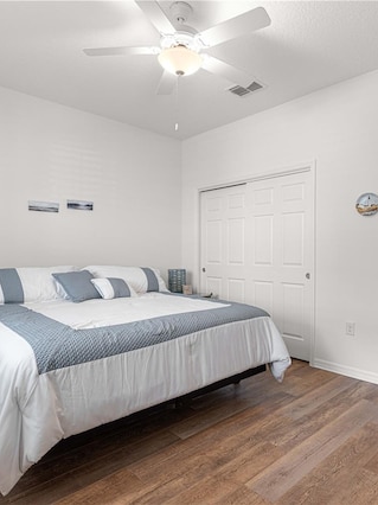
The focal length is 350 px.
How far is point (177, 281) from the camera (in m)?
4.58
